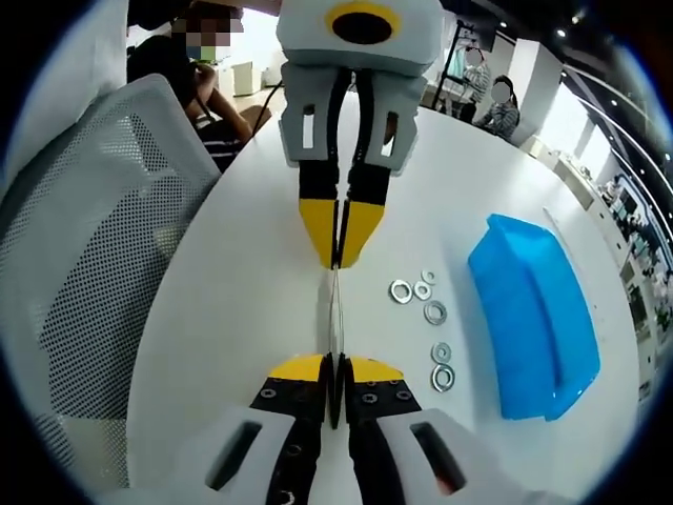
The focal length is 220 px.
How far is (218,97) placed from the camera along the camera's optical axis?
1.754 feet

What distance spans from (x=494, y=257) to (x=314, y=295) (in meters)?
0.143

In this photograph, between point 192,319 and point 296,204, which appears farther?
point 296,204

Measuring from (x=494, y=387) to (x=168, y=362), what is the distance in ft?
0.761

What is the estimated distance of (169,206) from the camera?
173mm

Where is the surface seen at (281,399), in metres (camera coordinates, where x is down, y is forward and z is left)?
(0.051, 0.066, 0.020)

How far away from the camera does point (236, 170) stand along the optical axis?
0.747 ft

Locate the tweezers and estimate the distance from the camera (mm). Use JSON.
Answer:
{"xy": [334, 305], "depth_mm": 146}

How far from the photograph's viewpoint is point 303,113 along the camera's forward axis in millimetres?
102

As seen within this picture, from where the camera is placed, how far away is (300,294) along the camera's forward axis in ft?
0.485

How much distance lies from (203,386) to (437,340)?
0.517ft

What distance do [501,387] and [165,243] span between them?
0.318m

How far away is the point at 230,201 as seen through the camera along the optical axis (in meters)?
0.195

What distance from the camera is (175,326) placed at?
0.118 m

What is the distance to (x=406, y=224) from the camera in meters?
0.202

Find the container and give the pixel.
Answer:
[536,317]

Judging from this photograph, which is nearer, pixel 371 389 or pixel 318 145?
pixel 371 389

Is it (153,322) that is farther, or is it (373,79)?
(153,322)

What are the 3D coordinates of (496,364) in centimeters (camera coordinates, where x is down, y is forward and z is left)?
(8.4, 12.5, -12.4)
